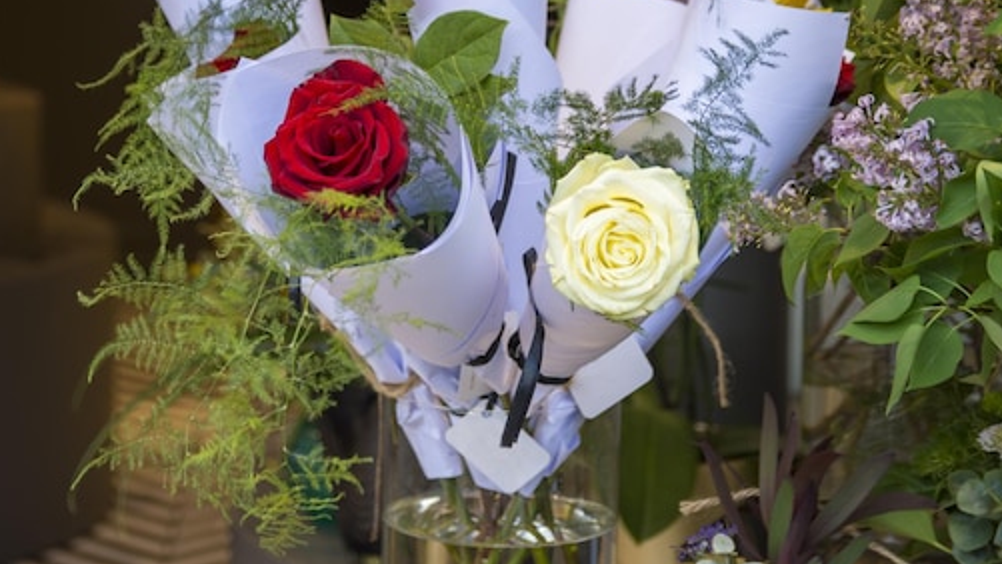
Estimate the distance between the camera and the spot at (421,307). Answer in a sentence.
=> Relative to the camera, the spot at (421,307) sits at a depth of 1.39 metres.
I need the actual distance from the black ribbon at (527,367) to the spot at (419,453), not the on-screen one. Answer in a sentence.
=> Measured point to point, the black ribbon at (527,367) and the spot at (419,453) are 0.09 metres apart.
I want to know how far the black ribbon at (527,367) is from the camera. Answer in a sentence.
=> From the viewpoint of this photo, the black ribbon at (527,367) is 1.44 metres away.
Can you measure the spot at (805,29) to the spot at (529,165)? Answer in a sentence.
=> Measured point to point, the spot at (805,29) and the spot at (529,165) are 0.14 metres apart.
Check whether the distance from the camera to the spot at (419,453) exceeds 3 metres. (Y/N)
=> N
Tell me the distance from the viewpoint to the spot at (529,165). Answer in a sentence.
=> Along the camera's viewing axis, the spot at (529,165) is 1.44 metres out.
